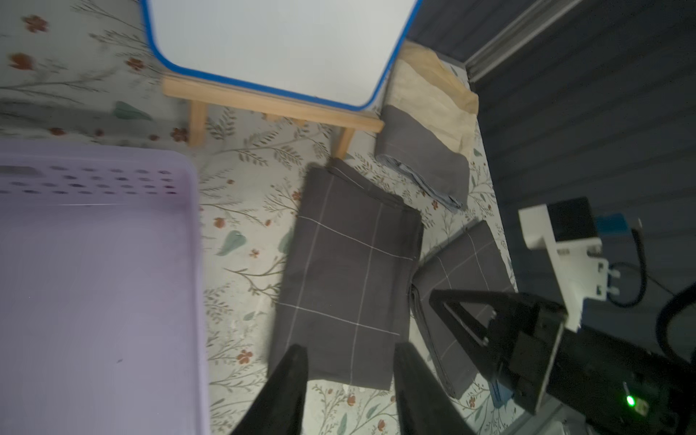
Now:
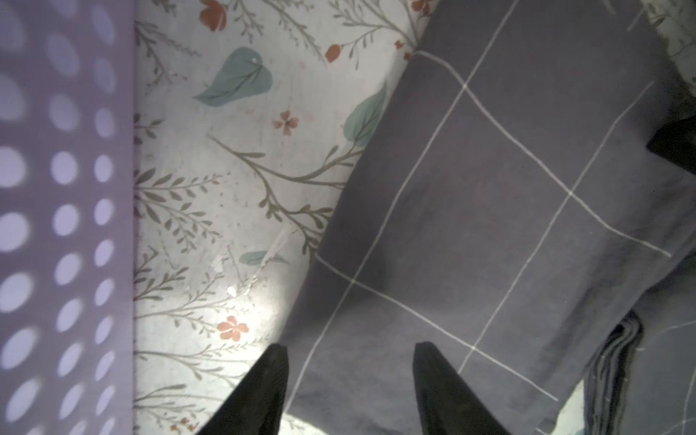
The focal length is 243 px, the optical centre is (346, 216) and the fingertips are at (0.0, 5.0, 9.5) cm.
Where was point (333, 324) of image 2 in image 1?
[292, 331]
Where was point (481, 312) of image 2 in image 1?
[355, 306]
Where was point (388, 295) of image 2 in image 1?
[313, 310]
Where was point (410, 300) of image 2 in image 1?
[323, 310]
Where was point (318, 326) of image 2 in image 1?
[286, 335]
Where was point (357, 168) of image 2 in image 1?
[287, 262]
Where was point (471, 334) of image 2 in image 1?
[354, 318]
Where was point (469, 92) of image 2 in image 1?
[321, 224]
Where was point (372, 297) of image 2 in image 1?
[306, 313]
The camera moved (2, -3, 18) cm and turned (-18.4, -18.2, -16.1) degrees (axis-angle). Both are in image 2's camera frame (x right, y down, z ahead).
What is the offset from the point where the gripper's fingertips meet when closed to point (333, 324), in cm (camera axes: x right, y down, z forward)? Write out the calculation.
Same point in image 1: (292, 331)
Lens distortion: small, but non-square pixels can throw off triangulation
Depth ≈ 12.0 cm
Right of the camera ≈ -0.7 cm
Down from the camera ≈ 5.0 cm
Offset = (right, down, depth) − fingertips = (-0.7, 5.0, 12.0) − (0.0, 5.0, 9.5) = (-0.7, 0.0, 2.5) cm
If I closed now, would that point be between the fingertips? no
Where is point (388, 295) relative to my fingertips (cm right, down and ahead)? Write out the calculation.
Same point in image 1: (313, 310)
Lens distortion: small, but non-square pixels can throw off triangulation
Depth ≈ 12.3 cm
Right of the camera ≈ 2.1 cm
Down from the camera ≈ 3.7 cm
Offset = (right, down, depth) − fingertips = (2.1, 3.7, 12.3) − (0.0, 5.0, 9.5) = (2.1, -1.3, 2.8) cm
If I closed now, would that point be between the fingertips? no
